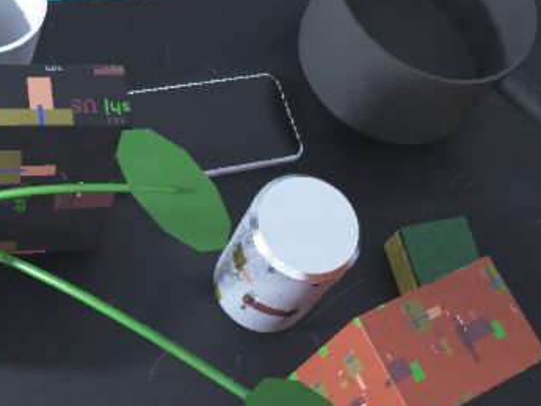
Estimate how far from the lens the box @ [32, 148] is.
A: 48 cm
B: 25 cm
A: 48 cm
the depth at the can @ [287, 253]?
A: 26 cm
B: 54 cm
B: 54 cm
how far is the box @ [32, 148] from pixel [93, 223] in real life
A: 2 cm
B: 7 cm
C: 11 cm
D: 4 cm
C: 11 cm
